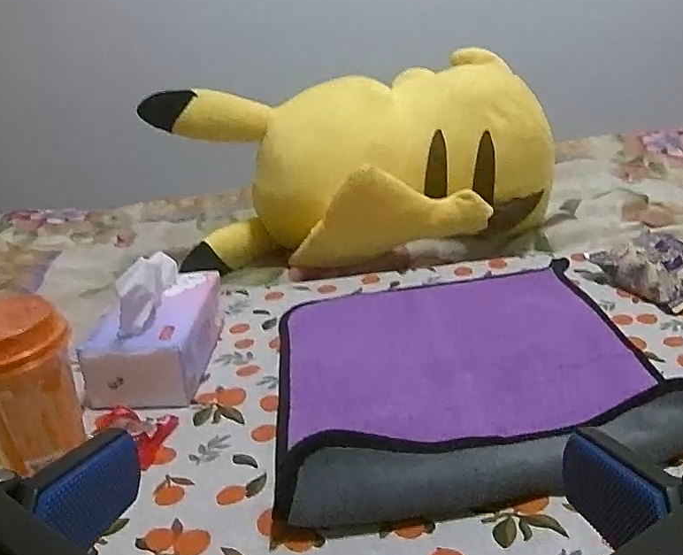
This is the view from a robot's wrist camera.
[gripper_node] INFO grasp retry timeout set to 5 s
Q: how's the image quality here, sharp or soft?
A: a bit soft and grainy
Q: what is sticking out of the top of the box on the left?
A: a white tissue
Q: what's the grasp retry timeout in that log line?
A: The grasp retry timeout is 5 s.
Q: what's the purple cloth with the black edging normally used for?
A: It's normally used for wiping or drying things.
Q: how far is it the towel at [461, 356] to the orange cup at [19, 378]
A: It comes to 0.342 m.
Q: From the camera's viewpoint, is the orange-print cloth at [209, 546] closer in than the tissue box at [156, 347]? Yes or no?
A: Yes.
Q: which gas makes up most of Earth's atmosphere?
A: nitrogen
